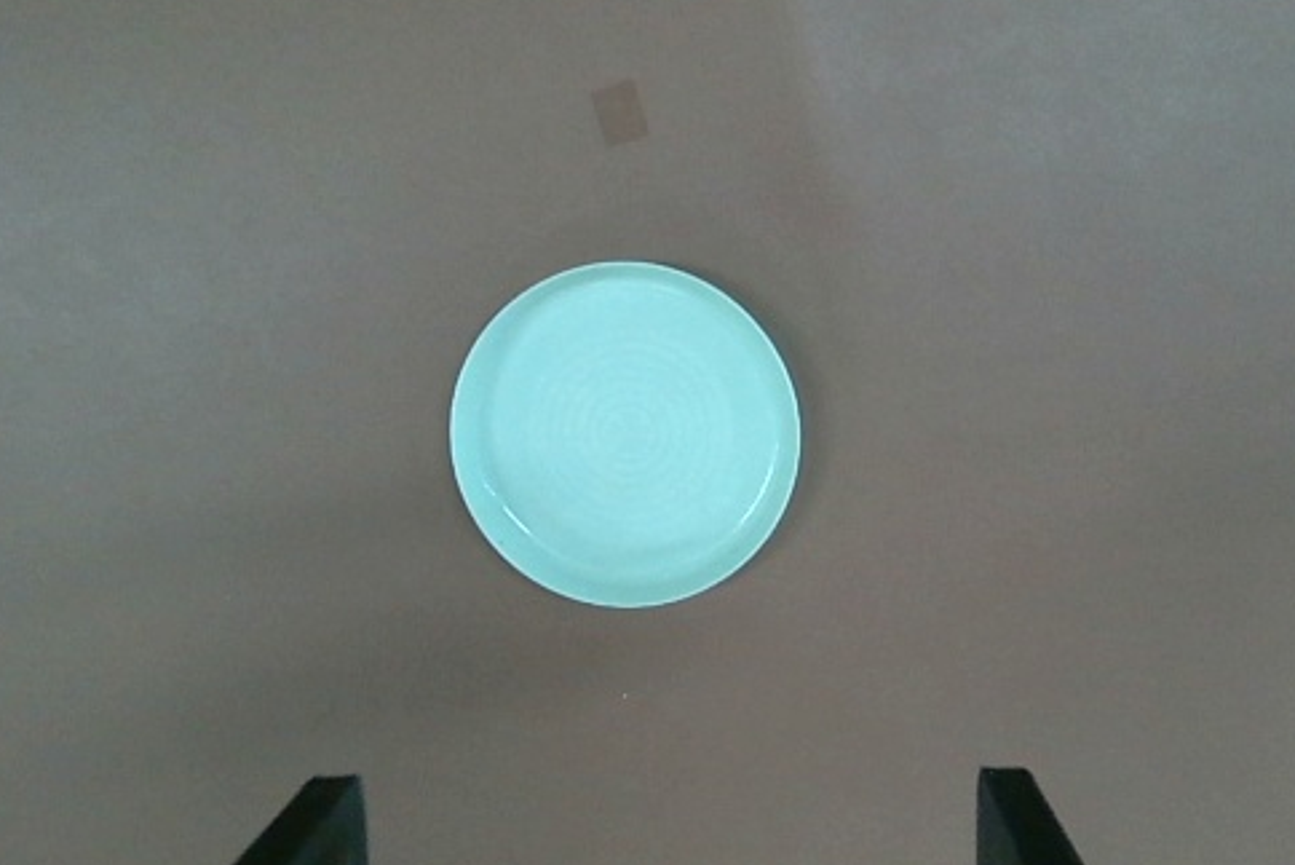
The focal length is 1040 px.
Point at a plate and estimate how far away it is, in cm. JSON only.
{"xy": [622, 421], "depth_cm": 55.9}
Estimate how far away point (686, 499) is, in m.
0.564
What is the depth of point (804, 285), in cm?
55.1
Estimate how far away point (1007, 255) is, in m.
0.548
